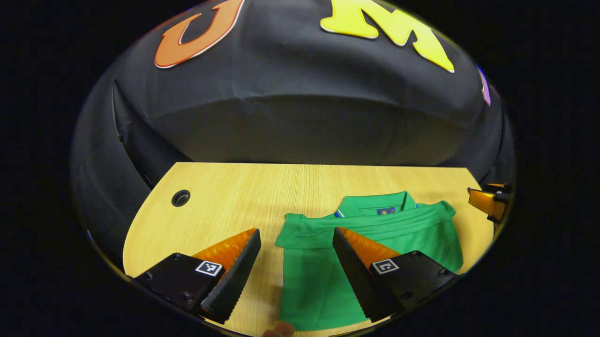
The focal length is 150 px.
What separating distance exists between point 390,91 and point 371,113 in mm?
65

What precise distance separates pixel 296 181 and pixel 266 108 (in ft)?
0.578

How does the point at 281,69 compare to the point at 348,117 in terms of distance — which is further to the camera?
the point at 348,117

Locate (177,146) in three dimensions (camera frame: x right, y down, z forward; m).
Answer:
(-0.339, -0.077, 0.312)

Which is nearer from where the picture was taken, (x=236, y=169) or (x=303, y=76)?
(x=303, y=76)

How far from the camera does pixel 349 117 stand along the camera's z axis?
0.254 meters

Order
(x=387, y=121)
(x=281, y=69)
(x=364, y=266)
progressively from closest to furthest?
(x=364, y=266) → (x=281, y=69) → (x=387, y=121)

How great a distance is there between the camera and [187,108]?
229 millimetres

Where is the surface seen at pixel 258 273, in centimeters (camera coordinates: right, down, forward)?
(-5.8, 16.7, 16.2)

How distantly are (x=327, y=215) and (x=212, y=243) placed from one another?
209mm

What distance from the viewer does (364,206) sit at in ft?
0.805

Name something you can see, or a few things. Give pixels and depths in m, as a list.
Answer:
- pale wooden table (225, 206): 0.260 m
- green collared polo shirt (403, 235): 0.186 m

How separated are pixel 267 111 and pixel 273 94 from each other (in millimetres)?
40

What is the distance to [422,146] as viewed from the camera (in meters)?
0.286

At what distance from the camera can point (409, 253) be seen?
0.067 metres

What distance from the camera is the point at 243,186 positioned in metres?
0.302

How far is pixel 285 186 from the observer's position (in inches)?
11.96

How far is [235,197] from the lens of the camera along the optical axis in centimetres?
27.8
